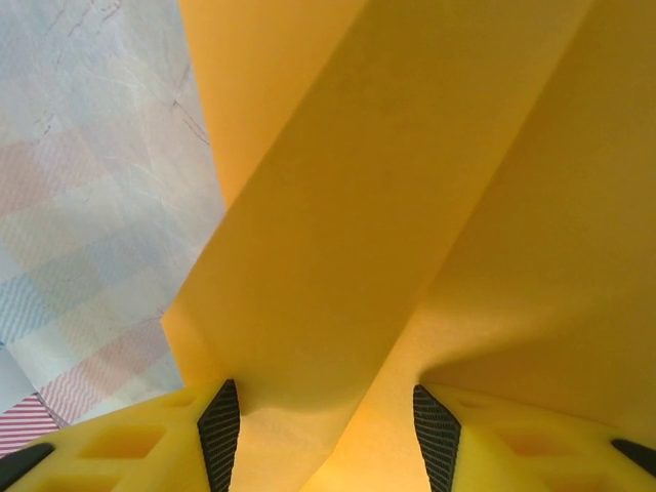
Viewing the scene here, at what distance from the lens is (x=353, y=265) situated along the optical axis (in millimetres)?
75

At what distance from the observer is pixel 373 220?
0.227 ft

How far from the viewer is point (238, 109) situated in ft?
0.262

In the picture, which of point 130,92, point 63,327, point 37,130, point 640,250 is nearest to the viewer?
point 640,250

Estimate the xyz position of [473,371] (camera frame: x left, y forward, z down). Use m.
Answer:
(-0.029, 0.079, 0.024)

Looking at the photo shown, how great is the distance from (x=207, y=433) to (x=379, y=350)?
0.037 metres

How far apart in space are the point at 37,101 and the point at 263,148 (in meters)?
0.107

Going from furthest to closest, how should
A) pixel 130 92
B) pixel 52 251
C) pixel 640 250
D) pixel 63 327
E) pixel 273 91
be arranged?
pixel 63 327
pixel 52 251
pixel 130 92
pixel 273 91
pixel 640 250

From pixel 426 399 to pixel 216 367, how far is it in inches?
1.85

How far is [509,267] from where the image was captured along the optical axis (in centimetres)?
6.4

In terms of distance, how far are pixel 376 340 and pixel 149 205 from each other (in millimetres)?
83

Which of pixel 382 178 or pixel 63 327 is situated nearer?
pixel 382 178

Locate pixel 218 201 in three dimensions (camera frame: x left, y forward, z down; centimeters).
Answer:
(2.7, 10.2, -1.2)

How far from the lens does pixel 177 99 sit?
0.093 m

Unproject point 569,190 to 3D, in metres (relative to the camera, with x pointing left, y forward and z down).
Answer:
(-0.033, 0.054, -0.008)

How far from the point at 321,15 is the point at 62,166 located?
132mm

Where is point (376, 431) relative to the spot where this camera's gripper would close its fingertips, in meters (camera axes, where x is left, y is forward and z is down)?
(-0.013, 0.013, 0.013)

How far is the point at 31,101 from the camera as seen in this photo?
139mm

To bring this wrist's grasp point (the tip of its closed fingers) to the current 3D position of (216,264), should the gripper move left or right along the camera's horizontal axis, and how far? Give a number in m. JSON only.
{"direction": "left", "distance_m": 0.023}

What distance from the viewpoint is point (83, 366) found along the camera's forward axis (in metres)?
0.305

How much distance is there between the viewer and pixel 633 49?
0.044m

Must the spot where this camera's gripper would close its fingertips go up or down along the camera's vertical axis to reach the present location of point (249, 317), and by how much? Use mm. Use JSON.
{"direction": "up", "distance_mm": 21}

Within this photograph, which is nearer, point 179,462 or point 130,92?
point 179,462

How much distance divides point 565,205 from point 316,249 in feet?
0.131

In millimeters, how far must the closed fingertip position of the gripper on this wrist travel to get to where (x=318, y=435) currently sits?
16

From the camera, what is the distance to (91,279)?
0.192 metres

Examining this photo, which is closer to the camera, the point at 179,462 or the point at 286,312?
the point at 179,462
